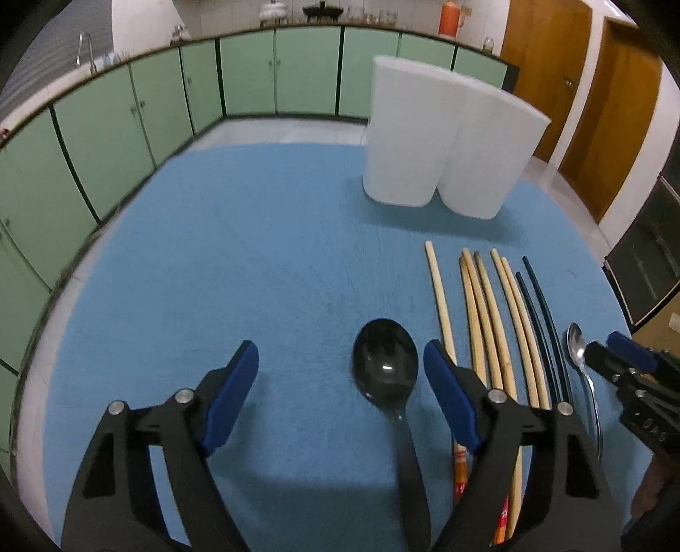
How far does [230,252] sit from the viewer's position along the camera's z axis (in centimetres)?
17.3

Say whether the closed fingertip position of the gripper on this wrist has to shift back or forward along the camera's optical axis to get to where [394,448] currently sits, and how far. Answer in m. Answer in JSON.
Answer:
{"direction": "back", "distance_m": 0.026}

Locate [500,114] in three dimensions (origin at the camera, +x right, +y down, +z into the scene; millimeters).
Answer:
(116, -120, 136)

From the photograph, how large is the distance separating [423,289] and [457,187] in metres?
0.112

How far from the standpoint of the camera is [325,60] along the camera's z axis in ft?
4.285

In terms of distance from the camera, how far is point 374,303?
0.155m

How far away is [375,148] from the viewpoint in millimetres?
188

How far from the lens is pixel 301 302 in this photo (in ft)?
0.501

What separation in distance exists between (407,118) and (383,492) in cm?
22.2

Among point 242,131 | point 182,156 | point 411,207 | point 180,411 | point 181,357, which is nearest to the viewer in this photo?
point 180,411

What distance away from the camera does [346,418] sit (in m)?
0.114

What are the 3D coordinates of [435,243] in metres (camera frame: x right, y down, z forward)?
(0.072, -0.027, 0.191)

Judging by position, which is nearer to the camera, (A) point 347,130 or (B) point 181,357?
(B) point 181,357

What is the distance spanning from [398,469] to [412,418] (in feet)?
0.092

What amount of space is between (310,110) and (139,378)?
2007mm

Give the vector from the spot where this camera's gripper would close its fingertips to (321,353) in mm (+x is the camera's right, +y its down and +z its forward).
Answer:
(-10, 5, 4)

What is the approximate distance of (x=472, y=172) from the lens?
0.189m

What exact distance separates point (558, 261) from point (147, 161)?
1690 mm

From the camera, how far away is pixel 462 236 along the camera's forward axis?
199 millimetres

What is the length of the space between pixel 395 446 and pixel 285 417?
55 mm

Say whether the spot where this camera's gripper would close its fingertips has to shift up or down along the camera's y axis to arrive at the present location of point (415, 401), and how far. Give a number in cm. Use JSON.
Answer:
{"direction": "down", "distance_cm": 2.8}

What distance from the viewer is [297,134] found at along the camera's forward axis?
1492mm

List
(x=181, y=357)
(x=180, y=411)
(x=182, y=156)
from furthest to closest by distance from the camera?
(x=182, y=156) → (x=181, y=357) → (x=180, y=411)

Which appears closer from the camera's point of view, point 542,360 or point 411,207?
point 542,360

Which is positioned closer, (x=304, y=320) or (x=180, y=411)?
(x=180, y=411)

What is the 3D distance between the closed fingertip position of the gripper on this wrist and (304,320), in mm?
28

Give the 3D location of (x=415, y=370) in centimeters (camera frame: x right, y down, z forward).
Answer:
(3.6, 4.5, 11.8)
